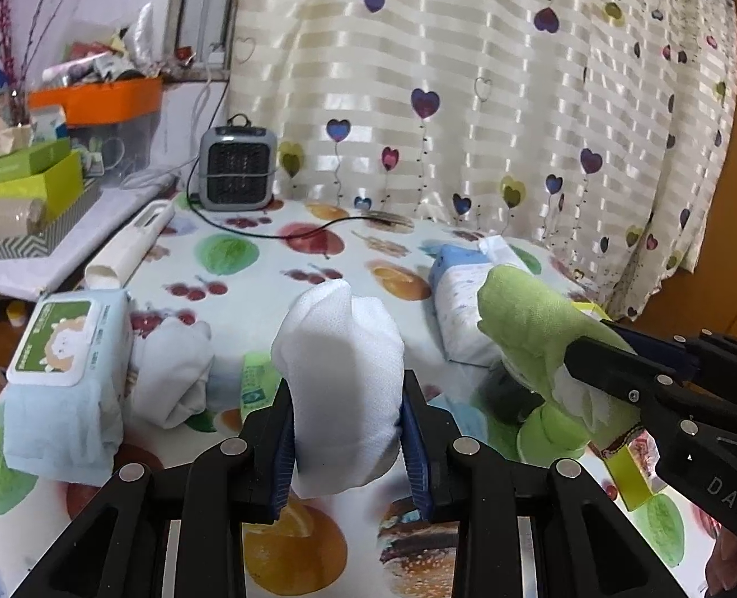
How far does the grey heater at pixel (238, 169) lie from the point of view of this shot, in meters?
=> 0.461m
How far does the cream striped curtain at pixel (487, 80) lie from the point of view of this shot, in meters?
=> 0.557m
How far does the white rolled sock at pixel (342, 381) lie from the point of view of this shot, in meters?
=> 0.091m
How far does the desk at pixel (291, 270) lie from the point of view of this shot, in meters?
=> 0.404m
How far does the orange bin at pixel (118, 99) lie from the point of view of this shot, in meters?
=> 0.411m
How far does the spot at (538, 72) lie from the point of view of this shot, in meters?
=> 0.551m
